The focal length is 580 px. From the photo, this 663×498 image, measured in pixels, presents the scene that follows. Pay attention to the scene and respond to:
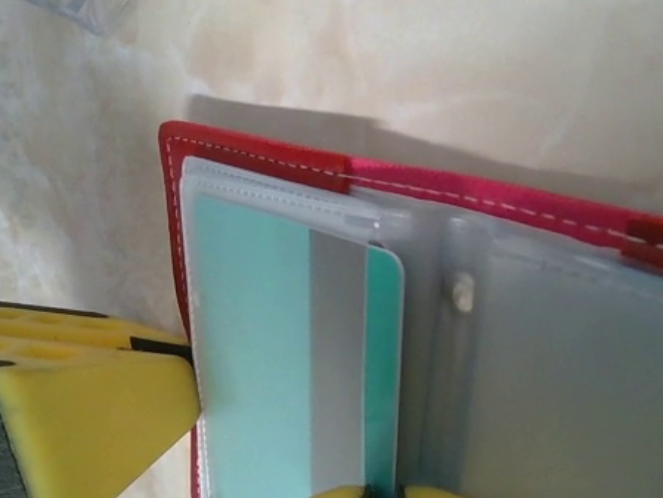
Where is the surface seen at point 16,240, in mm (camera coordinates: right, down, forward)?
(-133, -3, 258)

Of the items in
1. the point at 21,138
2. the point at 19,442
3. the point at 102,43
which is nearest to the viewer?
the point at 19,442

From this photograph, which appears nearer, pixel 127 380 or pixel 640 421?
pixel 640 421

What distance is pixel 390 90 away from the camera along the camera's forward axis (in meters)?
0.090

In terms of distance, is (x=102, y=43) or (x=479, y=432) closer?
(x=479, y=432)

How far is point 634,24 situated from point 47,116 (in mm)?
191

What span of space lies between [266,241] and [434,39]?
4.2 cm

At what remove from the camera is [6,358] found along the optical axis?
11.2cm

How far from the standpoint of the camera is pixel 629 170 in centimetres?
6.4

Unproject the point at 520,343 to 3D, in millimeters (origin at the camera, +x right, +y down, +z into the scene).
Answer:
(24, 12, 71)

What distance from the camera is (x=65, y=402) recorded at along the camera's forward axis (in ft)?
0.354

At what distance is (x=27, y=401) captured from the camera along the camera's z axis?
0.339 ft

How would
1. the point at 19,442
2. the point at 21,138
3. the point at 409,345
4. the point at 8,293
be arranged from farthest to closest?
the point at 8,293 > the point at 21,138 > the point at 19,442 > the point at 409,345

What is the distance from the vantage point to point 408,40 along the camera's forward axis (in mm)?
86

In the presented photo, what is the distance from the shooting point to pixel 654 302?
0.059 meters

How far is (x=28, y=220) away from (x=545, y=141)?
22.4 centimetres

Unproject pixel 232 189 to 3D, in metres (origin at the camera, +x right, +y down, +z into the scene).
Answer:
(-0.017, -0.010, 0.106)

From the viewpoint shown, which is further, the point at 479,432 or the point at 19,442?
the point at 19,442

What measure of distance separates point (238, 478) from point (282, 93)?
79mm

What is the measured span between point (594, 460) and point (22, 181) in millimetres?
235

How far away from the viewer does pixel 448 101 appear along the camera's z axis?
8.2 centimetres

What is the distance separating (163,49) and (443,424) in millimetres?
106

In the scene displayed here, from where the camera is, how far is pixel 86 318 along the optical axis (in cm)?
15.5
